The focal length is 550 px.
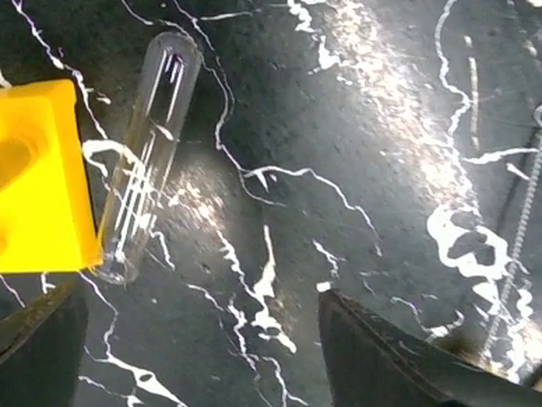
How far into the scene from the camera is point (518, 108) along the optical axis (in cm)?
22.0

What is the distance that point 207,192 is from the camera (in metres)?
0.226

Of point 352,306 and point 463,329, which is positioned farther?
point 463,329

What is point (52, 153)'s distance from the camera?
20.1cm

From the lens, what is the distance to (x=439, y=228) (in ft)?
0.773

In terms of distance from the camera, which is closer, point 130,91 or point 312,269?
point 130,91

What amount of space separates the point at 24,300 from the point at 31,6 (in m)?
0.128

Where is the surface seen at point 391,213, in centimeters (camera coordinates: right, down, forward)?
(5.0, 0.4, 23.3)

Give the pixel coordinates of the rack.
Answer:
(30, 186)

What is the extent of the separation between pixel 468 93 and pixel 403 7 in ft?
0.136

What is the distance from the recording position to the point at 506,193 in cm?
23.2

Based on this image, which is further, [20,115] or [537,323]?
[537,323]

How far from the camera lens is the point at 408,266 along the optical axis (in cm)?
24.1

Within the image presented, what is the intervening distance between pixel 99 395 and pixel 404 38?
0.212 metres

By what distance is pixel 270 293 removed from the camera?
0.244 meters

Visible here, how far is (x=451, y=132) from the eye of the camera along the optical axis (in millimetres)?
222

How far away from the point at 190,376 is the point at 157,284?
5.2cm

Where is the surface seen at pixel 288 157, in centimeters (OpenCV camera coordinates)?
(0.7, -1.8, 22.2)

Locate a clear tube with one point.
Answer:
[144, 158]
